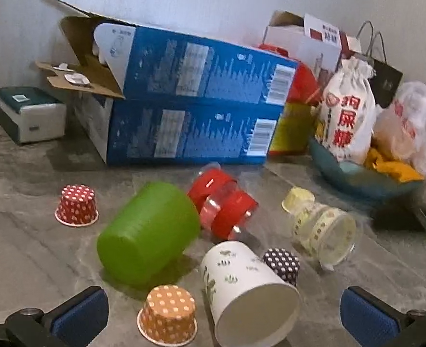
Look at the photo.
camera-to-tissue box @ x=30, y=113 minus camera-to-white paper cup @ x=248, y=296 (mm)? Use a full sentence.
Along the depth axis, the tissue box @ x=30, y=113 lies beyond the white paper cup @ x=248, y=296 by 270 millimetres.

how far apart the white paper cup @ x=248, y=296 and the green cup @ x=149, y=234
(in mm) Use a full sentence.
The distance of the white paper cup @ x=248, y=296 from the green cup @ x=149, y=234 is about 103 millimetres.

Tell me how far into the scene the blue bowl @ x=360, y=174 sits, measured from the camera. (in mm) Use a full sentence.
Relative to the camera, the blue bowl @ x=360, y=174 sits at a depth of 582 millimetres.

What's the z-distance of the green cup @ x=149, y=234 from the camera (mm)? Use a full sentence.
Seen from the camera, the green cup @ x=149, y=234 lies at a depth of 298 millimetres.

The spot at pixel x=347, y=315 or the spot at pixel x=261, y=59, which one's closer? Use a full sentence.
Between the spot at pixel x=261, y=59 and the spot at pixel x=347, y=315, the one closer to the camera is the spot at pixel x=347, y=315.

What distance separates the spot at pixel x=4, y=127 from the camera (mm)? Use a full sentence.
The spot at pixel x=4, y=127 has a depth from the camera of 555 millimetres.

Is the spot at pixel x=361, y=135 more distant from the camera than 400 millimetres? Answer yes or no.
yes

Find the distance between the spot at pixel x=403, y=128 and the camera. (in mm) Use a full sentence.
The image puts the spot at pixel x=403, y=128 at a depth of 598 millimetres.

